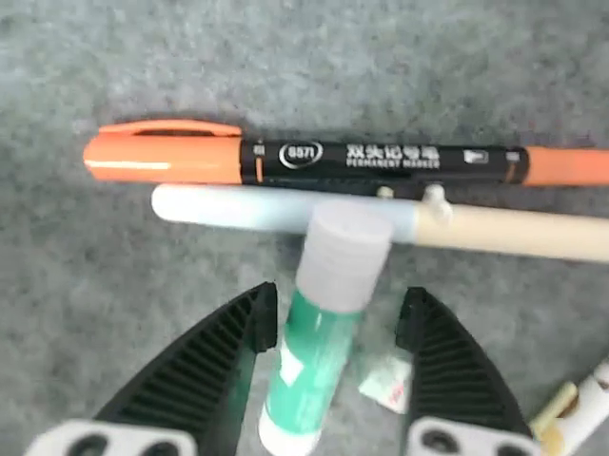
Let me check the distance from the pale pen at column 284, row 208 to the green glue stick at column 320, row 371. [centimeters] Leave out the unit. 4.4
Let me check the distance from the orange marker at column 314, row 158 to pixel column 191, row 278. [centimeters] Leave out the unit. 5.4
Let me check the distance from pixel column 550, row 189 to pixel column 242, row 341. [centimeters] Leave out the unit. 9.3
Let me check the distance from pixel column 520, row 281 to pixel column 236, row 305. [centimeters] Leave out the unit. 8.5
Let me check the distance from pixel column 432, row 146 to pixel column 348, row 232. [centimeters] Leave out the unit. 3.5
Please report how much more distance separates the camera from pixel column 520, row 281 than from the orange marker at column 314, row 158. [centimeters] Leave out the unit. 2.1
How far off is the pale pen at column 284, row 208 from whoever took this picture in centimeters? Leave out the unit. 11.3
